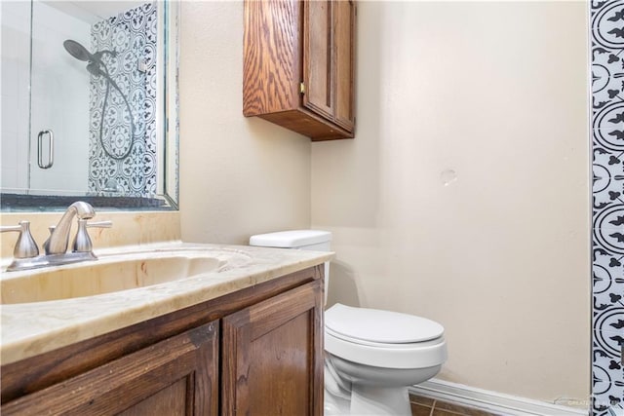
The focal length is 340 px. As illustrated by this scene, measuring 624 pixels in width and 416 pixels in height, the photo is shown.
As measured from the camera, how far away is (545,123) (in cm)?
141

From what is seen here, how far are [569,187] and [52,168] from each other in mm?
1765

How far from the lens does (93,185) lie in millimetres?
876

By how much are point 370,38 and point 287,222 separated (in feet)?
3.46

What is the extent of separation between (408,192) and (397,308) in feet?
1.90

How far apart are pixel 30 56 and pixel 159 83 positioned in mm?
325

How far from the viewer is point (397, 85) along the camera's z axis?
1.69m

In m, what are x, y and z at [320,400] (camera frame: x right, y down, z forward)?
(0.02, 0.48, 0.83)

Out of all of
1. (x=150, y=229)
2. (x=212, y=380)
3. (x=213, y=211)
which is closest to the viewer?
(x=212, y=380)

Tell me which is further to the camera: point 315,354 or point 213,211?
point 213,211

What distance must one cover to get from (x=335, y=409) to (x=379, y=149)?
1.22m

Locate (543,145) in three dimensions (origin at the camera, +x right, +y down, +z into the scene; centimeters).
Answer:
(98, -26, 141)

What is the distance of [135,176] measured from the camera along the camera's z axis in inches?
38.4

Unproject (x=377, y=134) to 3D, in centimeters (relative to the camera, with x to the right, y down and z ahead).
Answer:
(34, -38, 173)

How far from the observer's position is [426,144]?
1614 mm

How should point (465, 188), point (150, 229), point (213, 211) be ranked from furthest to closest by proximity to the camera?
point (465, 188) → point (213, 211) → point (150, 229)

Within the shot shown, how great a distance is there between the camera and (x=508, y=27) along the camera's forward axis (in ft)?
4.84

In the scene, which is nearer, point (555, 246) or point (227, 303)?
point (227, 303)

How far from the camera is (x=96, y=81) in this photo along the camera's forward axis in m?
0.89

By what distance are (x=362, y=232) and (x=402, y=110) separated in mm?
648

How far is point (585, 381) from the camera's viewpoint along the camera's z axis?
132 cm

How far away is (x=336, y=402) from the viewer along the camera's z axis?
144cm

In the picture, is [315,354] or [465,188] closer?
[315,354]
